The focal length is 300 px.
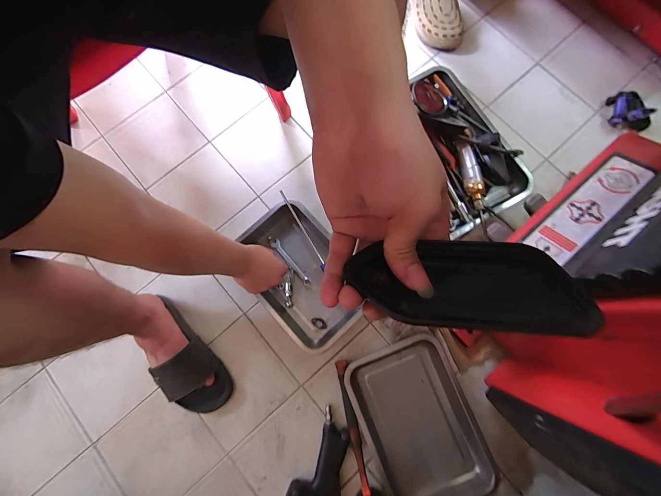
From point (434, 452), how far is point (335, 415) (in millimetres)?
216

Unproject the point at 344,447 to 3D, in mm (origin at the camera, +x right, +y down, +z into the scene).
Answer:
(28, 406, 620)

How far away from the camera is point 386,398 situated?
2.136 feet

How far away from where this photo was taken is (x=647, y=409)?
31.9 cm

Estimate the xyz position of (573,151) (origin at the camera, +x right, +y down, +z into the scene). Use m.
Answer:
(0.624, -0.247, 0.781)

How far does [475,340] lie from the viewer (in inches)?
25.86

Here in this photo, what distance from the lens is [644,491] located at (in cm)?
28.2

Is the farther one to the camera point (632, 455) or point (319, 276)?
point (319, 276)

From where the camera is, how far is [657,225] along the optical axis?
0.342 m

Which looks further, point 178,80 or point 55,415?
point 178,80

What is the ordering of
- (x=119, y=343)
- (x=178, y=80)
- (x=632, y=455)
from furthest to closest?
(x=178, y=80)
(x=119, y=343)
(x=632, y=455)

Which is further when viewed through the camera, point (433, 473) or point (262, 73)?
point (433, 473)

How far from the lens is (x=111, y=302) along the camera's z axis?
0.449 metres

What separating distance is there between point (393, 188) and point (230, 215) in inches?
25.34

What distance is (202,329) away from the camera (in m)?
0.681

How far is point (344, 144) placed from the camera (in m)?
0.171

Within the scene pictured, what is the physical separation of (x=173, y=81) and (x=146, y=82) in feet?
0.216

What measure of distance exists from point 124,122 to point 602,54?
4.211 feet

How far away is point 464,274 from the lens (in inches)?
7.58

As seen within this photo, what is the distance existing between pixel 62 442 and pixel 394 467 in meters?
0.698

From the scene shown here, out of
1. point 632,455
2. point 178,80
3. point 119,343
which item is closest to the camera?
point 632,455

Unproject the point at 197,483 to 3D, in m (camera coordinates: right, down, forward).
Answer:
(-0.270, 0.479, 0.621)

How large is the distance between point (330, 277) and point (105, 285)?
1.368 feet
